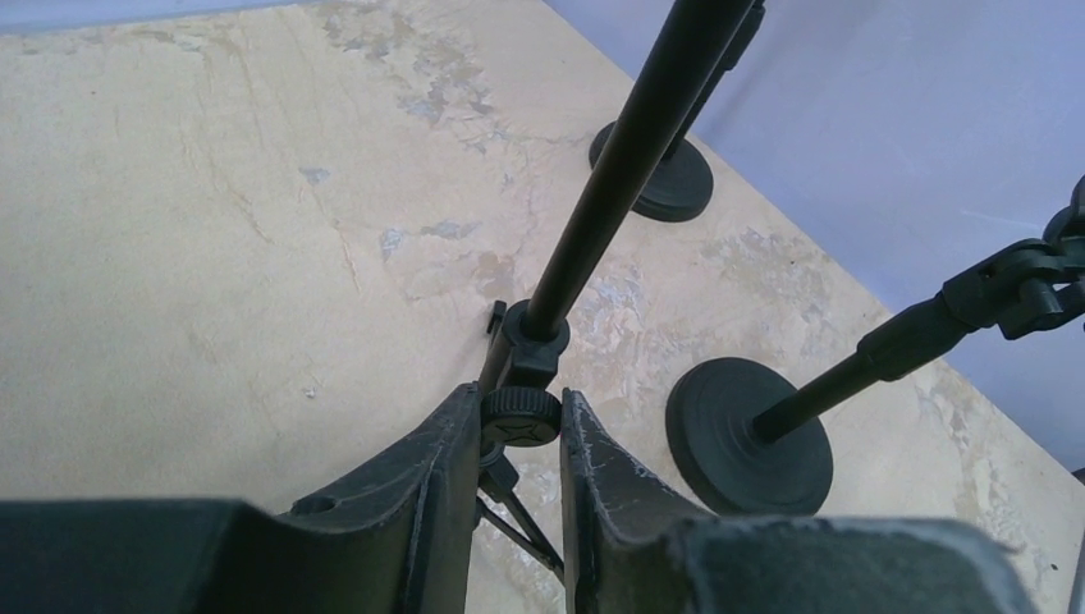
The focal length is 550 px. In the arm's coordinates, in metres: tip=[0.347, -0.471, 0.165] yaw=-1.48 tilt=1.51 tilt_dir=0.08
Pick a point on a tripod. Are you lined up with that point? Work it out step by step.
Tripod: at (607, 192)
Where the gripper would land if lowered vertically: (521, 401)
Gap right in the image ≈ -0.001 m
Gap up in the image ≈ 0.009 m
Image right, in the arm's axes = (cos(yaw), sin(yaw)) = (cos(-1.48), sin(-1.48)) = (0.091, -0.996)
Image up, in the arm's axes = (-sin(yaw), cos(yaw)) = (0.996, 0.091)
Move = gap right × image right + gap up × image up = -0.001 × (0.091, -0.996) + 0.009 × (0.996, 0.091) = (0.009, 0.002) m
Target = tip + move = (0.347, -0.471) + (0.009, 0.002) = (0.356, -0.469) m
Distance to move = √(0.009² + 0.002²) = 0.009 m
Lined up (within 0.02 m)? 0.009 < 0.02, so yes
